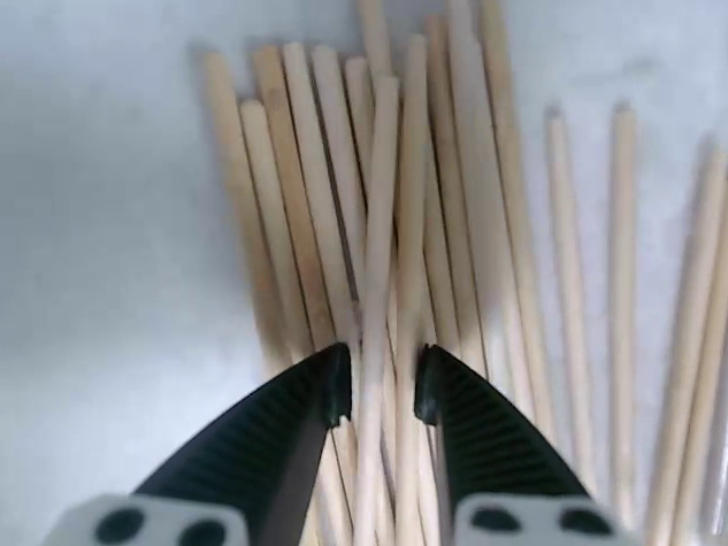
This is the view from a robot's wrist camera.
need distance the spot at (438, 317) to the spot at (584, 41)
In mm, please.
76
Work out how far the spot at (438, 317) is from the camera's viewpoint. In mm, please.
134
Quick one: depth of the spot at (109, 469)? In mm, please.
135
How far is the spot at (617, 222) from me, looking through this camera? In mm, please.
134
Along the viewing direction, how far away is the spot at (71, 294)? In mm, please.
125
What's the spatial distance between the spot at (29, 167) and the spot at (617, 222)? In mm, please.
141
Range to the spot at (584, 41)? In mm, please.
124
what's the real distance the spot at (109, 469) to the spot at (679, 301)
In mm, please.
158
